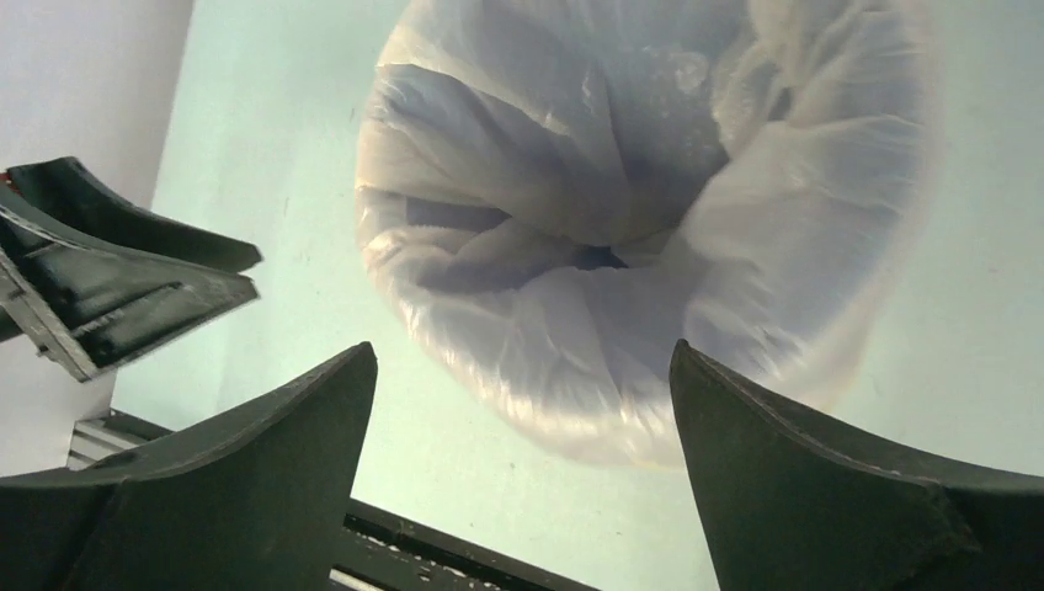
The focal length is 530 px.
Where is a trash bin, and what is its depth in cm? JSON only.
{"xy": [650, 165], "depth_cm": 40.1}
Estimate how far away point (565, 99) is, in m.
0.339
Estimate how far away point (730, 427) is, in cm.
10.6
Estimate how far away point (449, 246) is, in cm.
28.4
